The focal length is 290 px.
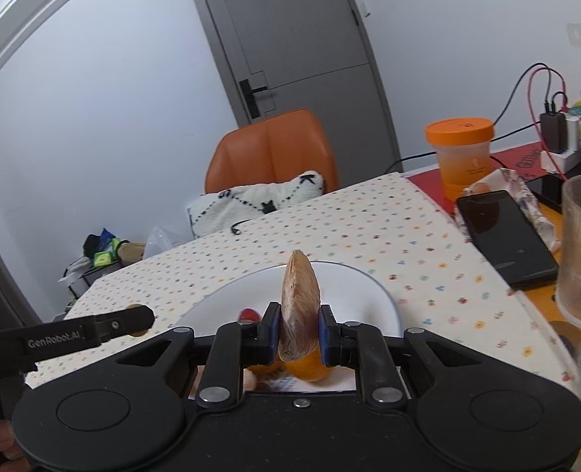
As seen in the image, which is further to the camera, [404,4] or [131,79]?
[131,79]

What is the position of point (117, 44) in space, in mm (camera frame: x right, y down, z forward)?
(-1074, -1170, 1291)

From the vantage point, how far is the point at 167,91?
146.4 cm

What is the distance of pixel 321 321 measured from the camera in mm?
112

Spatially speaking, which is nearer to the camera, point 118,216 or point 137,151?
point 137,151

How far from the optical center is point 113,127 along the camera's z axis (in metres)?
1.511

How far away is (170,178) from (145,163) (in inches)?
7.68

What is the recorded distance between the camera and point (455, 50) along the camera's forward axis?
29.26 inches

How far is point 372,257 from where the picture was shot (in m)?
0.319

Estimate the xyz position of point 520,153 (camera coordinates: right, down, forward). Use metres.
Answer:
(0.450, -0.166, 0.433)

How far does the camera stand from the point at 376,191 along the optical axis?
1.554 feet

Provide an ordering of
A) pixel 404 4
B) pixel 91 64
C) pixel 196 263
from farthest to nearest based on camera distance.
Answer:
pixel 91 64
pixel 404 4
pixel 196 263

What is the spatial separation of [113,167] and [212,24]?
1.065m

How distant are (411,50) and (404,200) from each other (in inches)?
40.67

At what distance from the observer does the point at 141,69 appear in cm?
138.7

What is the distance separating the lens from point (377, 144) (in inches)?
65.41

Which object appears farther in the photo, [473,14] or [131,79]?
[131,79]

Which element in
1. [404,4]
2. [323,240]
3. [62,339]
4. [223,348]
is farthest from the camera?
[404,4]

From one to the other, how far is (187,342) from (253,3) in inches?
70.79

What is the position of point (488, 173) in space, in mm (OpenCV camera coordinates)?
(267, -86, 327)

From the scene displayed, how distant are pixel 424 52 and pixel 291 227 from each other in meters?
1.023

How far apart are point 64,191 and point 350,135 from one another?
1.978 metres

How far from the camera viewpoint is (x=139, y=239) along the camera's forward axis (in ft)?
5.974
